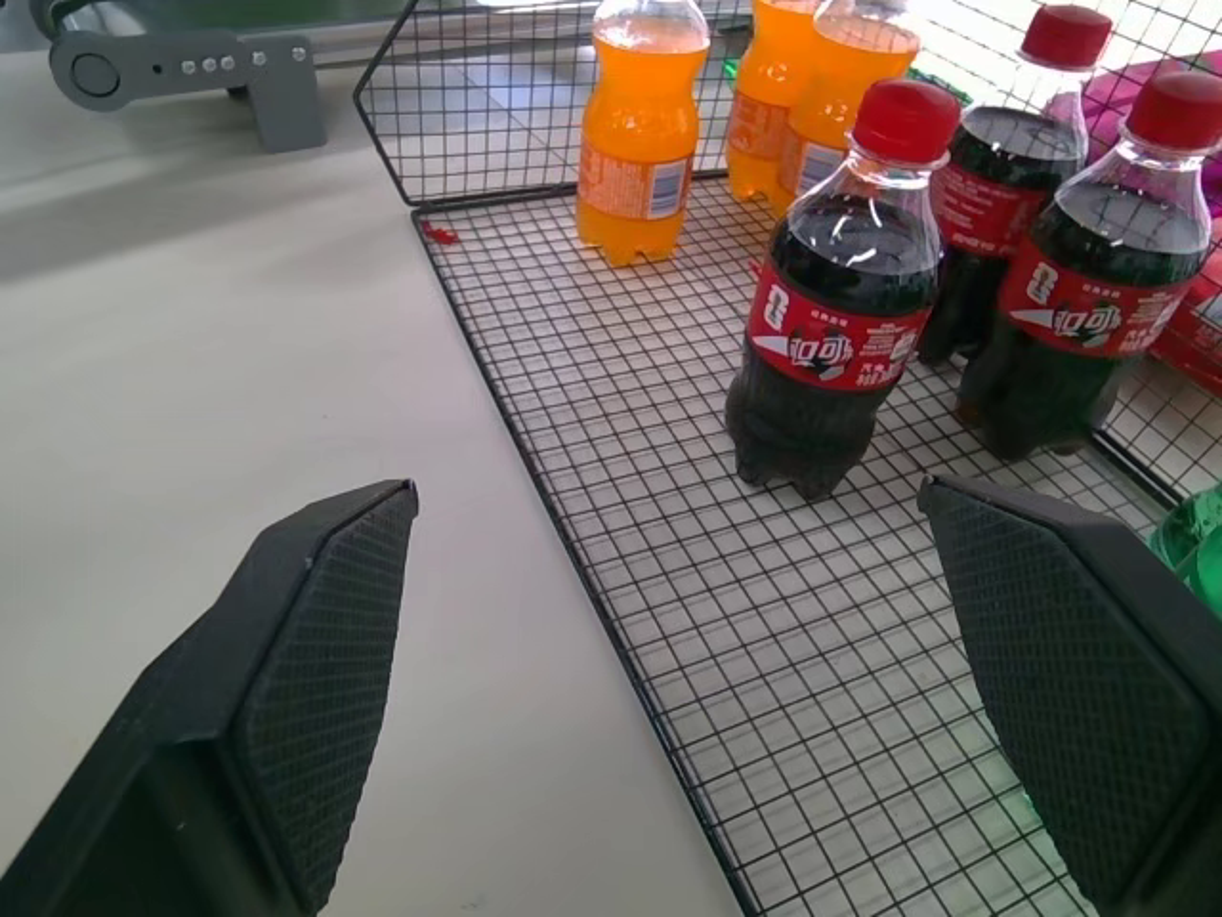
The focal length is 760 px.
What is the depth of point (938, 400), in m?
0.368
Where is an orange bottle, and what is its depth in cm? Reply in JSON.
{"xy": [652, 42], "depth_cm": 35.4}
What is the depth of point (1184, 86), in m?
0.253
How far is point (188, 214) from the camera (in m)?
0.429
